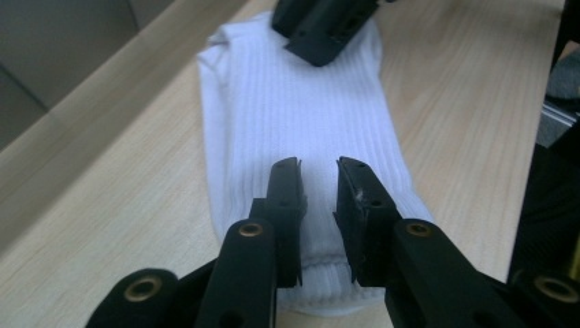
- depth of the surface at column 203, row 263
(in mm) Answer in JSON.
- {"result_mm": 115}
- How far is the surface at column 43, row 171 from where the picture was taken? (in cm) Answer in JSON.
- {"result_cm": 12.0}
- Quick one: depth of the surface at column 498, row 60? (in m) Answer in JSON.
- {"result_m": 0.185}
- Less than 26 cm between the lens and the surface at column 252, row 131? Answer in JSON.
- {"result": true}
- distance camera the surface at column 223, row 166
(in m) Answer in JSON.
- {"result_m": 0.113}
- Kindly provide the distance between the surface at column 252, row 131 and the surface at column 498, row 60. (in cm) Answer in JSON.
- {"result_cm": 17.0}
